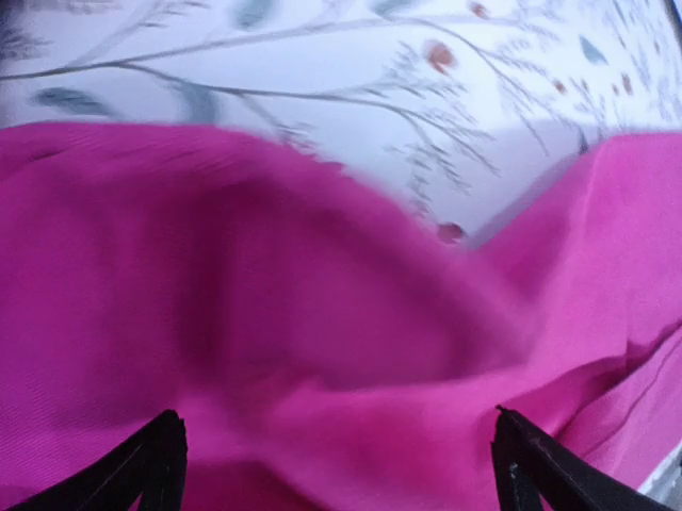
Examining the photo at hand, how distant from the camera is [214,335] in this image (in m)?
0.10

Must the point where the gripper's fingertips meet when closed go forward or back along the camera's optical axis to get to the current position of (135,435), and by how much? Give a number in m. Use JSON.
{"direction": "back", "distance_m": 0.020}

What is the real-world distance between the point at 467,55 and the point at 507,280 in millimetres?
98

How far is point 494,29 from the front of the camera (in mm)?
142

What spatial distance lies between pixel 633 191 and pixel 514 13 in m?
0.13

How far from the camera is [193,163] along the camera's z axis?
3.95 inches

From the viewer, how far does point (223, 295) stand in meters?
0.10

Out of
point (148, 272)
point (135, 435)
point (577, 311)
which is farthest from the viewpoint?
point (577, 311)

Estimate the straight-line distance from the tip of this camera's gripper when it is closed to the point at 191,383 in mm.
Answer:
47

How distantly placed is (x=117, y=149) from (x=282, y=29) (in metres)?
0.07

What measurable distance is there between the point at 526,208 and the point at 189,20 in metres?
0.16

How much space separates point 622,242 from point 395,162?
15.3 centimetres

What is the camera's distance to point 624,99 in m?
0.18

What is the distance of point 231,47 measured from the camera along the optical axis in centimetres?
10.9

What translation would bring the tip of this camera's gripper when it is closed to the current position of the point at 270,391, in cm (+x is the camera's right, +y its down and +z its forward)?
(-2.0, -1.1, 0.6)

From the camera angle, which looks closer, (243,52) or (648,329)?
(243,52)

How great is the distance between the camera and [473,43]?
0.14 metres

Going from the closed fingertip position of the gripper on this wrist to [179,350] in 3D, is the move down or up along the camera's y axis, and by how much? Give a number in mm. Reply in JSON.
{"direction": "up", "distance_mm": 22}

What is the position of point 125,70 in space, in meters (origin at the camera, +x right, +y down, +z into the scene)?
(-0.072, -0.061, 0.098)

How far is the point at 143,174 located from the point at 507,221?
0.14 m

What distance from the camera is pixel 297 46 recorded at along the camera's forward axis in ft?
0.38

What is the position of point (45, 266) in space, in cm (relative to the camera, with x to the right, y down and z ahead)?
(-9.1, 0.5, 8.7)

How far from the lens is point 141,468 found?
6.7cm

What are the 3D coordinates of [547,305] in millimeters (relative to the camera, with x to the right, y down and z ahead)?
(90, 23, 138)

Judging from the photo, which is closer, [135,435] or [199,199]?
[135,435]

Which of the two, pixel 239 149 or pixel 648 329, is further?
pixel 648 329

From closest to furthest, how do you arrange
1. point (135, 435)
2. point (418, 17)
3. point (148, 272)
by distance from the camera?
point (135, 435) → point (148, 272) → point (418, 17)
